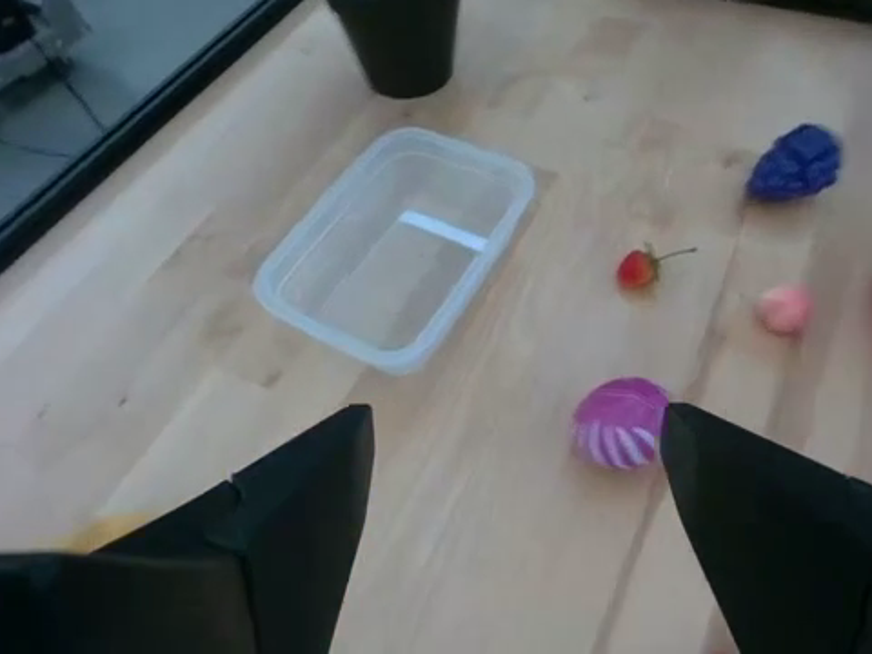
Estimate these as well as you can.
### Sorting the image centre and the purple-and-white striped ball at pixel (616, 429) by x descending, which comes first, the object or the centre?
The object.

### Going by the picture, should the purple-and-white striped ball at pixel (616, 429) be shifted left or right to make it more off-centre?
Right.

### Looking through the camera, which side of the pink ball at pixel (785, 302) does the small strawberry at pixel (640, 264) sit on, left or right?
Left.

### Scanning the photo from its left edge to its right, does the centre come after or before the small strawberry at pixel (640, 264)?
Before.

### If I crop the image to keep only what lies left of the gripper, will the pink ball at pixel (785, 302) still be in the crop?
No.

